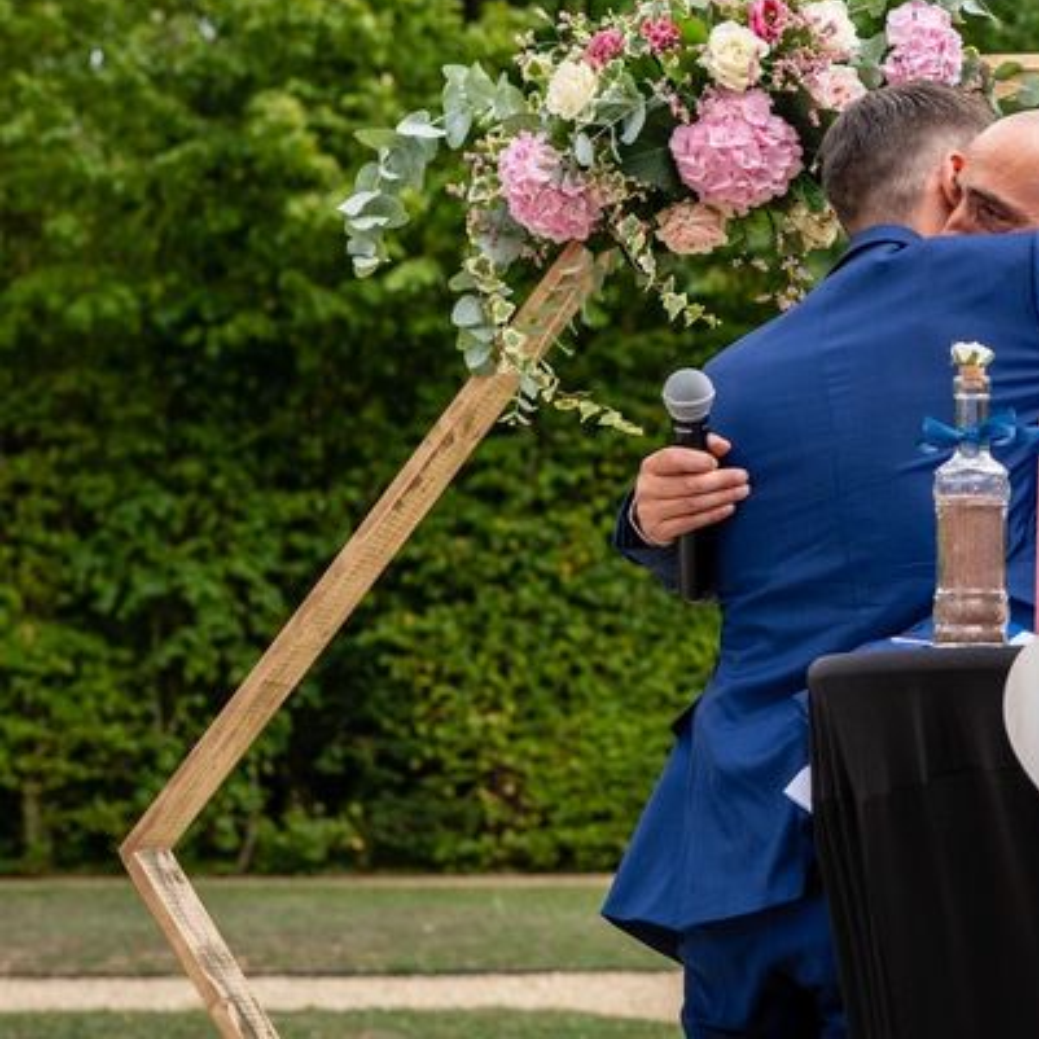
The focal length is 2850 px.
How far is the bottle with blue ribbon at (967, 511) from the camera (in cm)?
303.1
